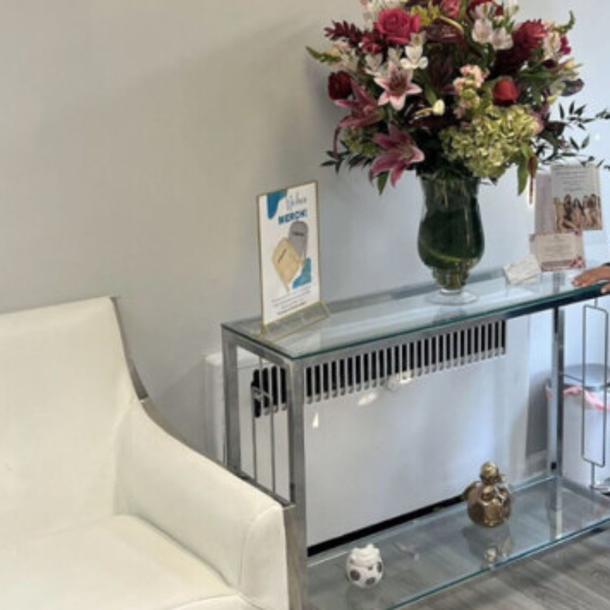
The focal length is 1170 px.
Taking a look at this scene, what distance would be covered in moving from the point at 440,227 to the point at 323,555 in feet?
2.79

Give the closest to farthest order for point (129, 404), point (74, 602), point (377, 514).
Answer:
point (74, 602) → point (129, 404) → point (377, 514)

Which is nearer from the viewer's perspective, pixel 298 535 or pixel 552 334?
pixel 298 535

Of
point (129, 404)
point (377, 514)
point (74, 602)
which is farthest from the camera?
point (377, 514)

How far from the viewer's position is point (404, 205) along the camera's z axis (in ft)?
10.1

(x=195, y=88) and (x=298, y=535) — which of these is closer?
(x=298, y=535)

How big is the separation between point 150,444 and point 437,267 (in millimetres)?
802

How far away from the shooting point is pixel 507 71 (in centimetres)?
258

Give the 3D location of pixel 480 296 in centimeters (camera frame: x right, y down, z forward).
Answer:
(42, -2, 282)

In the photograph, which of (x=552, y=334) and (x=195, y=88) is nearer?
(x=195, y=88)

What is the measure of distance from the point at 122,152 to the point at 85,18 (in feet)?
0.98

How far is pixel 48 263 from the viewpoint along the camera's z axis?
2.58 meters

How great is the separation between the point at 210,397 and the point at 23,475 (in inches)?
21.2

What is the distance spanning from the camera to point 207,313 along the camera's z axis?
2.81 metres

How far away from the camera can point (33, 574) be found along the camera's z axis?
7.30 ft

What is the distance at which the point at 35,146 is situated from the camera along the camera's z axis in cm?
250

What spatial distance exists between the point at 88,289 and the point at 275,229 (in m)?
0.47

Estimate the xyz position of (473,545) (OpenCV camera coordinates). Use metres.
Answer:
(0.42, 0.61, 2.96)

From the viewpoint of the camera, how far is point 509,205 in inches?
129

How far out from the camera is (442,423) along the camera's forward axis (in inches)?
125

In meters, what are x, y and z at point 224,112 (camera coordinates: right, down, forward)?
(-0.19, -0.45, 2.72)

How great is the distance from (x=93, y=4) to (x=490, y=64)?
0.86 metres

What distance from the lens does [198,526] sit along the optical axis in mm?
2268
